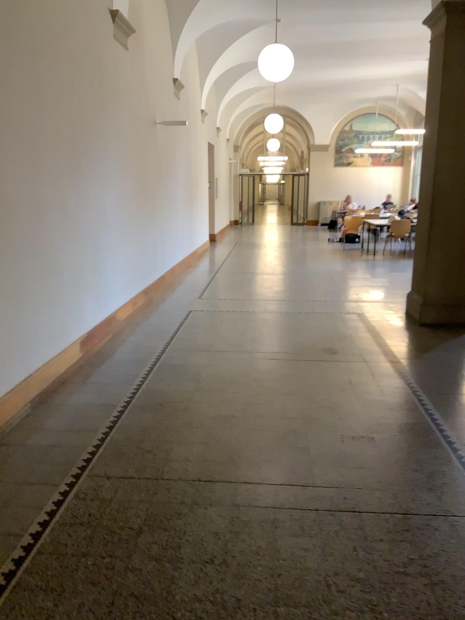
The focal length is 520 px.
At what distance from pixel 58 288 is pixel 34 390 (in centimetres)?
81

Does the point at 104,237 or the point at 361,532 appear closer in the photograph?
the point at 361,532

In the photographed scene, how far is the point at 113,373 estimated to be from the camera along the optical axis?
426cm

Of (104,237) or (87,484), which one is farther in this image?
(104,237)

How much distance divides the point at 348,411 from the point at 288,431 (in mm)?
538

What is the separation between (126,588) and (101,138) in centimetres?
398

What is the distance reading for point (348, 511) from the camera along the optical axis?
2439 millimetres

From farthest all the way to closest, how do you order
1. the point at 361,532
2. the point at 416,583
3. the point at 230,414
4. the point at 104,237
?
the point at 104,237
the point at 230,414
the point at 361,532
the point at 416,583

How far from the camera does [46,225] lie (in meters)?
3.78

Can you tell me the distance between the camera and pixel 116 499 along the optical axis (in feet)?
8.25

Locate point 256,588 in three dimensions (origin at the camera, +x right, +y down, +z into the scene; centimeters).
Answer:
(9, 106, 191)

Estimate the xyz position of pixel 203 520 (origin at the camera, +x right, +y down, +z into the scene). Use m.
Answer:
(-0.13, 1.00, 2.37)

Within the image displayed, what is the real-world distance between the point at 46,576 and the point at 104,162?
3.77 m

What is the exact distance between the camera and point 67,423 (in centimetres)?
331

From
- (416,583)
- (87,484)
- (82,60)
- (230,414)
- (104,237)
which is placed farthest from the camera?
(104,237)

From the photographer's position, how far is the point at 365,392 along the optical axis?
154 inches

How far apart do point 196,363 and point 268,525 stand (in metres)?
2.24

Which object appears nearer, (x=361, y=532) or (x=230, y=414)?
(x=361, y=532)

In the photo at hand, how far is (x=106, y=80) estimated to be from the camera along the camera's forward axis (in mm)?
4949

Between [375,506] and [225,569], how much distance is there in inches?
33.2

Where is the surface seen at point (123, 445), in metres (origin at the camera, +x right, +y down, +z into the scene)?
(-0.63, 0.84, 3.03)

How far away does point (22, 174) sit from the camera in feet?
11.3

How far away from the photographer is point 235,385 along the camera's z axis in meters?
4.01
